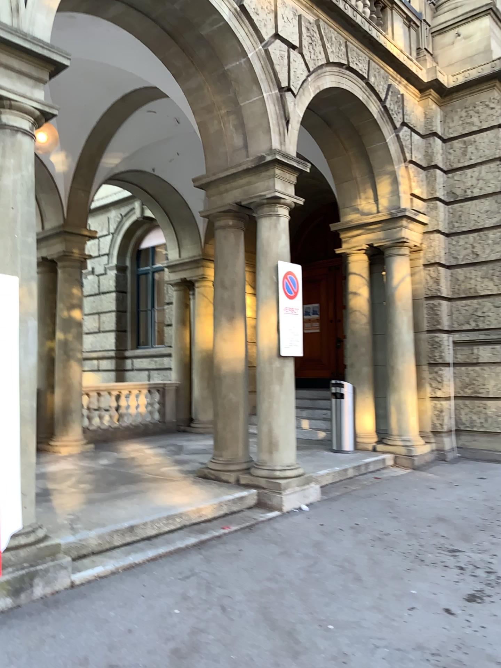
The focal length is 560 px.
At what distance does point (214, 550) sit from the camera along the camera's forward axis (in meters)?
4.36

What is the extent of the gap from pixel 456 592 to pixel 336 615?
865 millimetres

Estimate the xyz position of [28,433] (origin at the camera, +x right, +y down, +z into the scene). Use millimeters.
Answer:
(-1479, 713, 3721)

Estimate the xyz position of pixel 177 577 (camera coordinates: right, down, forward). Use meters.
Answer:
(-0.50, 1.74, 3.87)

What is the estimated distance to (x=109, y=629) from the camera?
3191 mm

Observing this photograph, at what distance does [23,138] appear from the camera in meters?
3.88

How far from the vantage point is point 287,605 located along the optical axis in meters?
3.46

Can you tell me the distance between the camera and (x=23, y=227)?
3.78 metres

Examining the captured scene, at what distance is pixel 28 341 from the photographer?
3.73 meters

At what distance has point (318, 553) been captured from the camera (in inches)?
169

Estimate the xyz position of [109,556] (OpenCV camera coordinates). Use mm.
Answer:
(-1048, 1716, 4160)

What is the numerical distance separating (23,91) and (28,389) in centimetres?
207

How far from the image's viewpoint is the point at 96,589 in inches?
144

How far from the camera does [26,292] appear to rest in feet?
12.2
